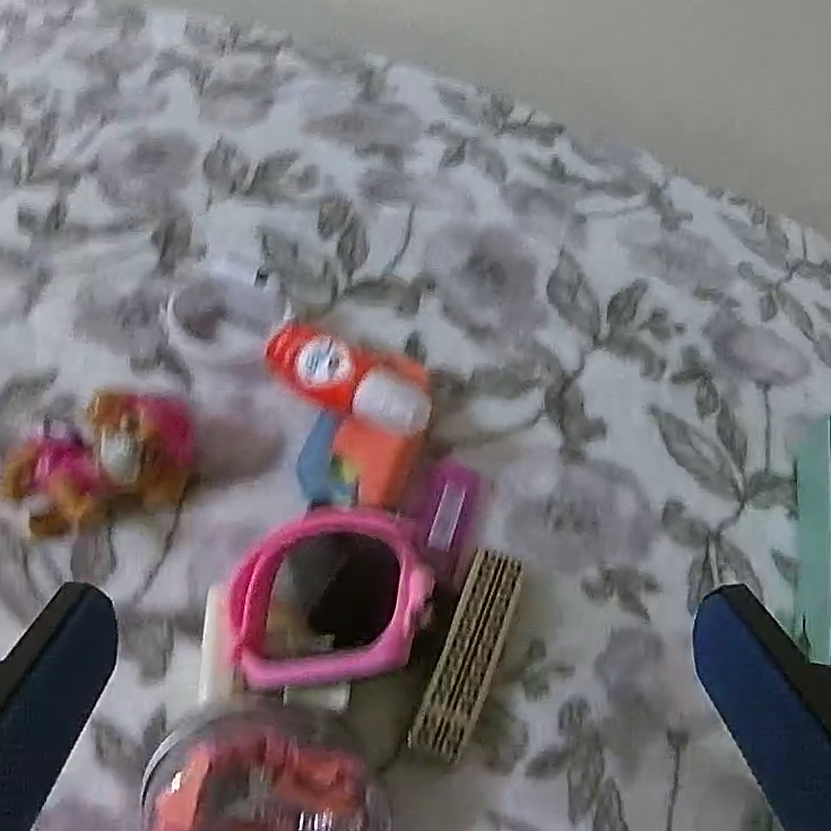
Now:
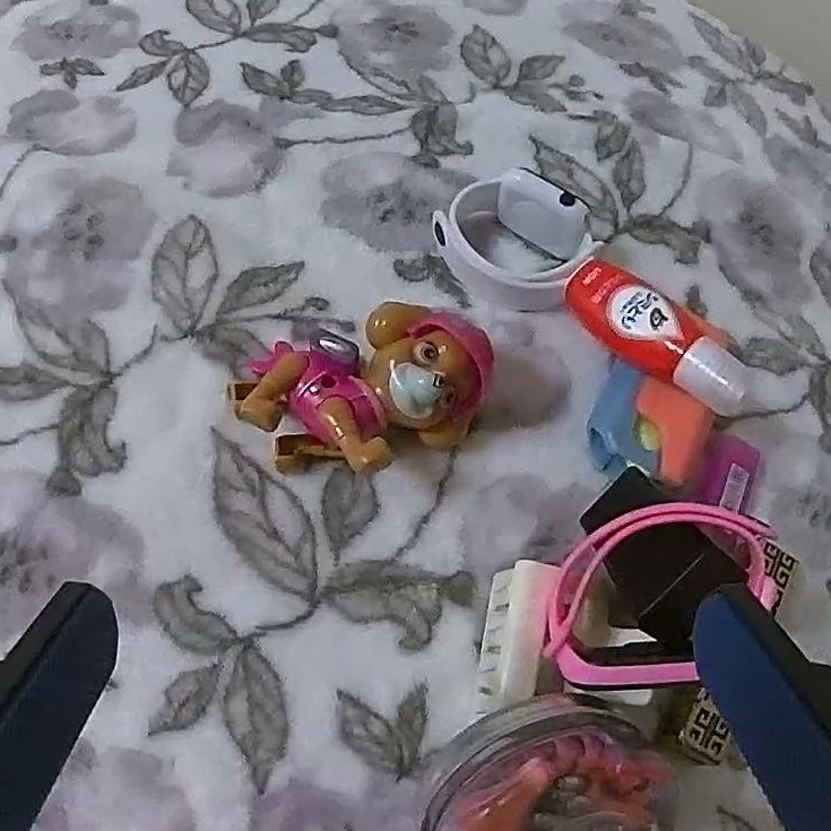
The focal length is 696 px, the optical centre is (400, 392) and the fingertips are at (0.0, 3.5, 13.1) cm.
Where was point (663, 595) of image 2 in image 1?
[322, 599]
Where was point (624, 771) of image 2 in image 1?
[309, 764]
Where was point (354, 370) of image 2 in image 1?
[79, 449]
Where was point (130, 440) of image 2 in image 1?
out of view
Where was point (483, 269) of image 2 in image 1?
[198, 352]
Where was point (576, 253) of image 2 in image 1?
[278, 325]
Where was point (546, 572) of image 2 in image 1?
[222, 591]
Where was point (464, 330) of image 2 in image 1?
[155, 404]
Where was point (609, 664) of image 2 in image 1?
[282, 664]
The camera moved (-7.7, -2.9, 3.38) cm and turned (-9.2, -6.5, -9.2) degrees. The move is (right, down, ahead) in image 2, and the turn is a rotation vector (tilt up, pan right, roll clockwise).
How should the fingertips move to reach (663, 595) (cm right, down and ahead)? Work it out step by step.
In image 1: (322, 599)
Lens distortion: too large to triangulate
Depth ≈ 17.2 cm
Right of the camera ≈ 7.1 cm
Down from the camera ≈ 5.5 cm
Offset = (right, down, depth) - fingertips = (7.1, 5.5, 17.2) - (0.0, 3.5, 13.1) = (7.1, 2.0, 4.1) cm
Between the fingers? no
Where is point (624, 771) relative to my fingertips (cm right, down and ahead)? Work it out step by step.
In image 1: (309, 764)
Lens distortion: too large to triangulate
Depth ≈ 15.6 cm
Right of the camera ≈ 5.9 cm
Down from the camera ≈ 9.9 cm
Offset = (right, down, depth) - fingertips = (5.9, 9.9, 15.6) - (0.0, 3.5, 13.1) = (5.9, 6.4, 2.5) cm
Between the fingers? no
